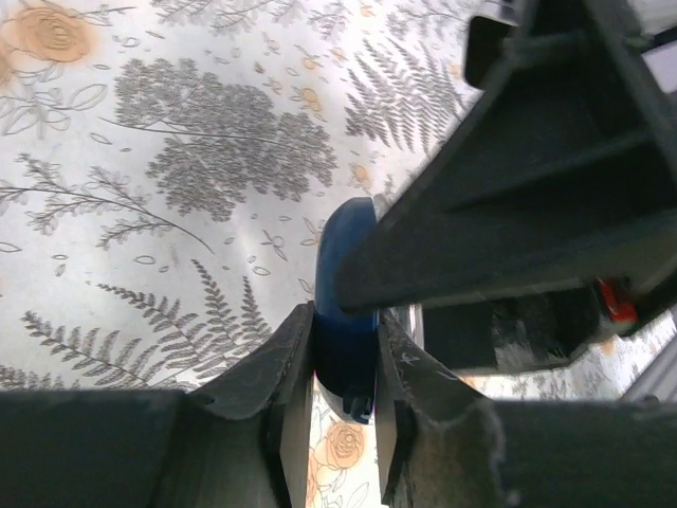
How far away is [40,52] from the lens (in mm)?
204

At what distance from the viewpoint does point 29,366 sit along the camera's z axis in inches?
6.92

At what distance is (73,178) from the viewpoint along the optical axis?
0.200 metres

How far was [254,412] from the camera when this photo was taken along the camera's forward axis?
0.206 feet

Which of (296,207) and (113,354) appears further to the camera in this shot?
(296,207)

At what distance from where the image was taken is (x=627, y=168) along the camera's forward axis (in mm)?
102

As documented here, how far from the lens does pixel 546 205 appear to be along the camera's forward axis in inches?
4.27

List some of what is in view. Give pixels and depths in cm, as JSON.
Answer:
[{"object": "jar", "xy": [337, 249], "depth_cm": 12.6}]

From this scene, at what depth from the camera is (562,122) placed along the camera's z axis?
117mm

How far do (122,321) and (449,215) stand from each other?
15.4cm

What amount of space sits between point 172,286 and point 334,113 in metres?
0.161

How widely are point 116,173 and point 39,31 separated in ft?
0.229

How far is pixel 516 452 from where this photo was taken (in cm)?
3.4

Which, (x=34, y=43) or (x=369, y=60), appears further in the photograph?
(x=369, y=60)

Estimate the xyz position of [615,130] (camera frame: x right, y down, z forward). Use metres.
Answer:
(0.067, -0.030, 0.108)

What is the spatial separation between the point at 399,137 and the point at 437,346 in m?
0.207

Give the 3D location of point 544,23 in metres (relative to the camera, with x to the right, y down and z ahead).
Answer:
(0.057, -0.064, 0.125)

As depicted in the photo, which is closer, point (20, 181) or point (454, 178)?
point (454, 178)
